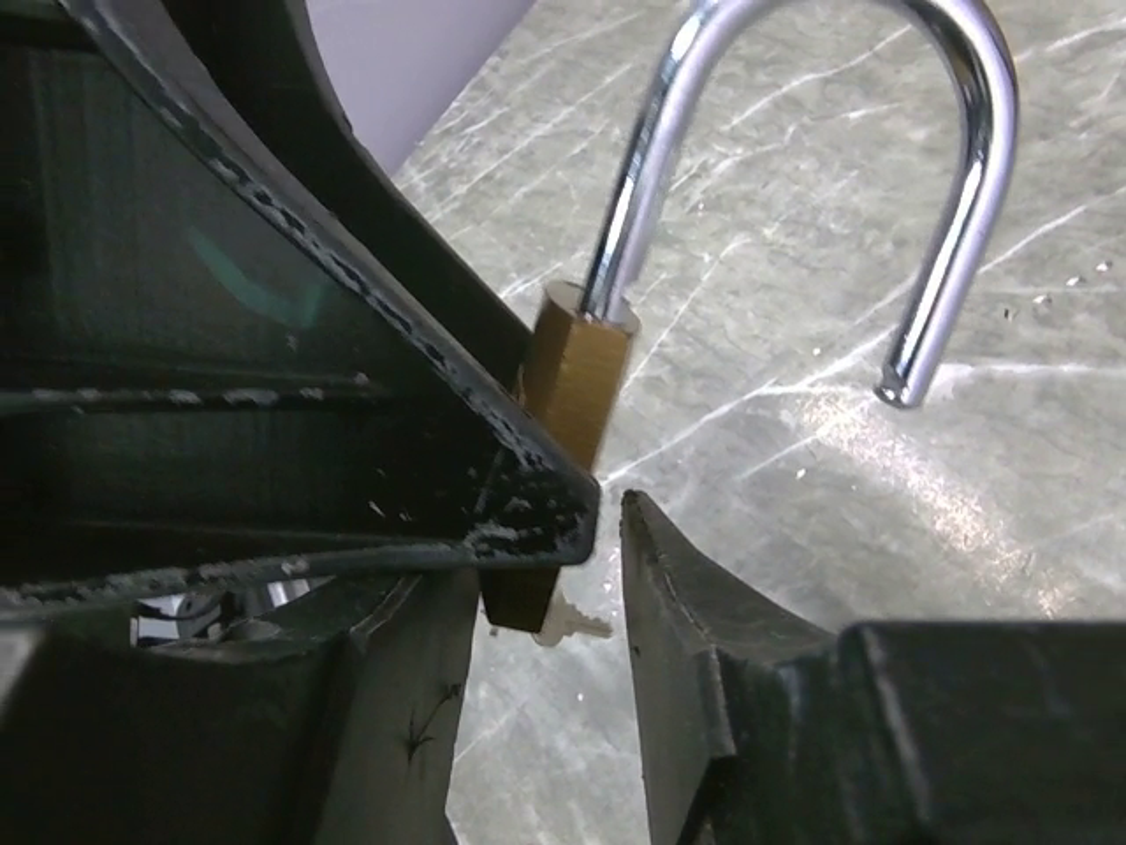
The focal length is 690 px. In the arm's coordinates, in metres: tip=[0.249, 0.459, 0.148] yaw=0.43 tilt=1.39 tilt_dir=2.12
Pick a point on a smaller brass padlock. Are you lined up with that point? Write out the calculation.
Smaller brass padlock: pixel (569, 382)
Spot straight below the gripper: (551, 504)
Gap right in the picture ~ 0.035 m
Gap up in the picture ~ -0.002 m
Picture right, in the arm's axes = (cos(yaw), sin(yaw)) = (cos(0.43), sin(0.43)) = (0.909, 0.417)
Picture up, in the arm's axes = (-sin(yaw), cos(yaw)) = (-0.417, 0.909)
Move = gap right * picture right + gap up * picture up = 0.035 * (0.909, 0.417) + (-0.002) * (-0.417, 0.909) = (0.033, 0.013) m
Goal = tip + move = (0.249, 0.459) + (0.033, 0.013) = (0.282, 0.472) m
Distance to move = sqrt(0.033**2 + 0.013**2) = 0.035 m
Lined up (within 0.02 m)? 0.035 >= 0.02, so no
